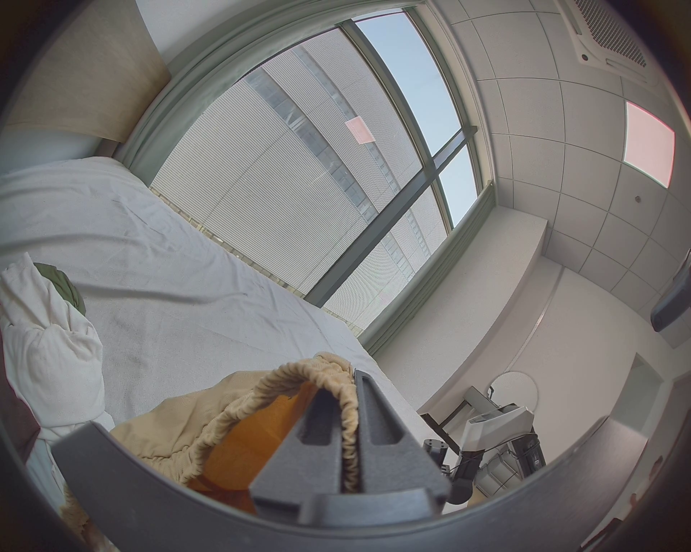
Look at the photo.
From the camera, how far is the point at (x=333, y=195), in feet?
4.2 ft

From the camera, how far is the point at (x=290, y=236), in feet?
4.1 ft

From the camera, how far is the point at (x=331, y=191), in feet?
4.1 ft

From the camera, how far is the point at (x=295, y=214), in feet?
4.0 ft

From the camera, how far is the point at (x=247, y=205), in feet?
3.3 ft

From the camera, how far is the point at (x=261, y=231), in feet?
3.7 ft

Depth to the point at (x=293, y=288), please. Report lengths in feet.
4.7 ft

